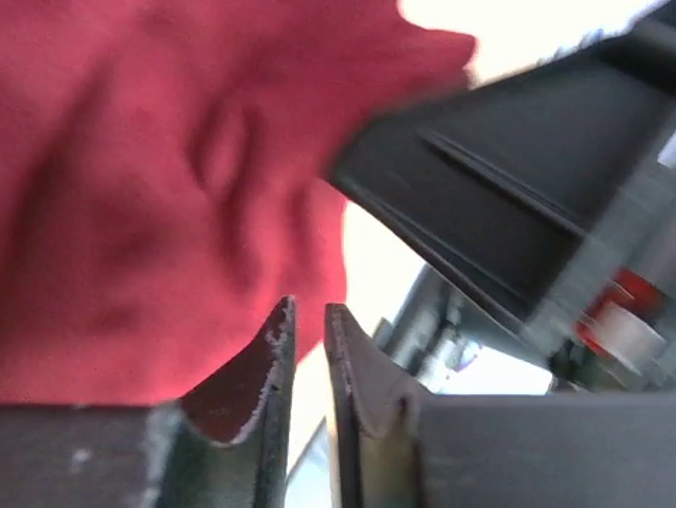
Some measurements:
Input: Along the viewing direction, how far away is the spot at (271, 330) (cm)? Just the number.
Output: 11.8
Input: Where in the image do you see the maroon cloth, and how far from the camera (in cm)? Answer None if you can't see it.
Output: (79, 108), 10.8 cm
